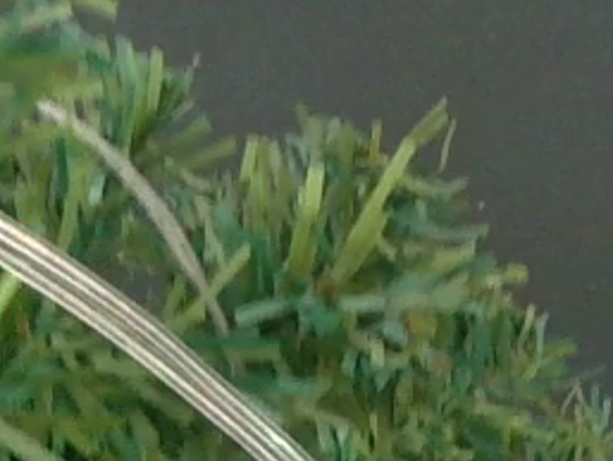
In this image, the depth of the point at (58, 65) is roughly 0.120 m.
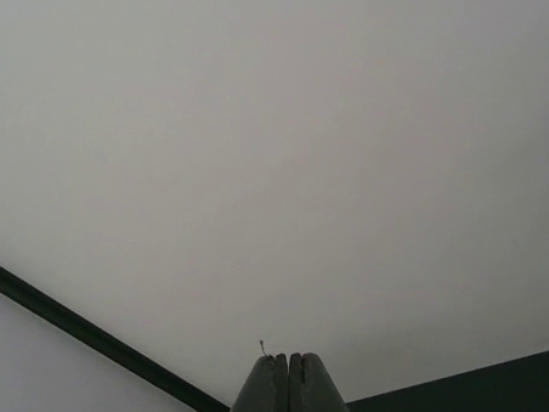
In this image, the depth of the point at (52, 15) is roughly 0.446 m.
